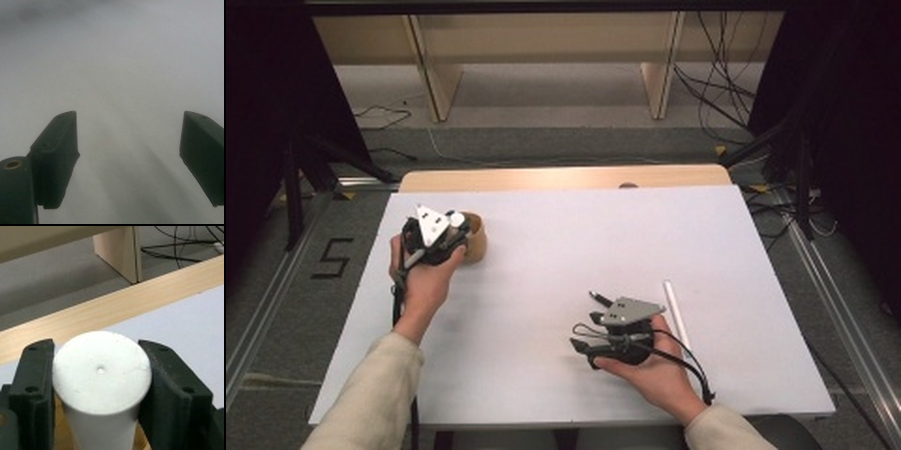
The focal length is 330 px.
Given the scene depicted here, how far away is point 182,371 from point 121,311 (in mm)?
321

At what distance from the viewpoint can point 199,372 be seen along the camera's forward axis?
0.280 meters

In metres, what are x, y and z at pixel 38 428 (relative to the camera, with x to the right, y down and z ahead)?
(-0.017, 0.021, 0.074)

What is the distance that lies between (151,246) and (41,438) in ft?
6.589

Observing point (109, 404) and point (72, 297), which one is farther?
point (72, 297)

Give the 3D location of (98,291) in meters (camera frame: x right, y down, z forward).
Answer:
(-0.082, -0.263, 1.857)

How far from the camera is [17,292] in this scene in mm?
1979

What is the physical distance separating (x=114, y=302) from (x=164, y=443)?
0.349 m

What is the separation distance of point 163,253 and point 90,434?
1.981 metres

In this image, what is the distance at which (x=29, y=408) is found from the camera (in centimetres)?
7.2

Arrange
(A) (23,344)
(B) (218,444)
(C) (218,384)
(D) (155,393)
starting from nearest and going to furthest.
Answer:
(B) (218,444) → (D) (155,393) → (C) (218,384) → (A) (23,344)

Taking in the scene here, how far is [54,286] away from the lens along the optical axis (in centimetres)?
196.8

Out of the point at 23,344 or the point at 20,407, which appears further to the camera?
the point at 23,344

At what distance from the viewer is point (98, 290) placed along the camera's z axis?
1.871 m

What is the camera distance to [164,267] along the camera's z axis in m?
1.877

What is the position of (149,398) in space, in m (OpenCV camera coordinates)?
(0.010, 0.017, 0.095)

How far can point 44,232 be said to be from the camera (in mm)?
1492

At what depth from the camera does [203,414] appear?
0.254 ft

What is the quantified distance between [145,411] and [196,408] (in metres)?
0.025

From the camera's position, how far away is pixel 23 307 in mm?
1823

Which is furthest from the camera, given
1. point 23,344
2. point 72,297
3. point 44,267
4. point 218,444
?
point 44,267

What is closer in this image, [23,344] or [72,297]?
[23,344]

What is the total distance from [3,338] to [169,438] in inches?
13.48
